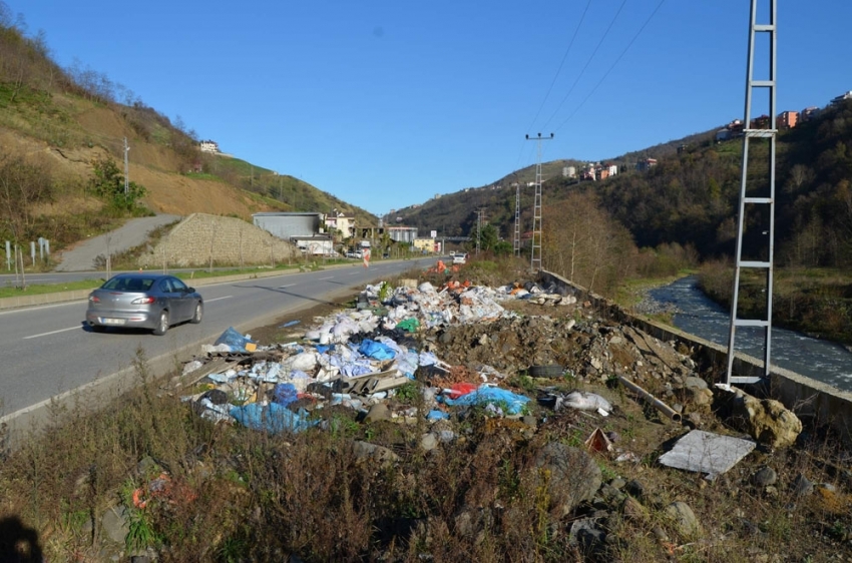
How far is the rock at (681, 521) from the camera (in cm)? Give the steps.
Opposite edges: (672, 502), (696, 535)
Actual size ≈ 29.7 cm
Size in pixels = √((696 − 672)² + (535 − 502)²) = 41 px
Focal length ≈ 650 px
Distance from the camera = focal length × actual size / size in pixels = 650 × 29.7 / 41 = 470.9 cm
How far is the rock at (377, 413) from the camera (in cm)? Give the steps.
Opposite edges: (364, 418), (391, 415)
Actual size ≈ 30.3 cm
Size in pixels = √((391 − 364)² + (418 − 415)²) = 27 px
Distance from the camera = focal length × actual size / size in pixels = 650 × 30.3 / 27 = 729.4 cm
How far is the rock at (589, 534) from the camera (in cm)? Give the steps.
Opposite edges: (568, 534), (605, 534)
Actual size ≈ 25.5 cm
Size in pixels = 605 − 568 = 37 px
Distance from the camera = focal length × actual size / size in pixels = 650 × 25.5 / 37 = 448.0 cm
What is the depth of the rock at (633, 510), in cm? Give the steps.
Opposite edges: (623, 500), (647, 519)
Actual size ≈ 22.2 cm
Size in pixels = √((647 − 623)² + (519 − 500)²) = 31 px
Distance from the camera = focal length × actual size / size in pixels = 650 × 22.2 / 31 = 465.5 cm
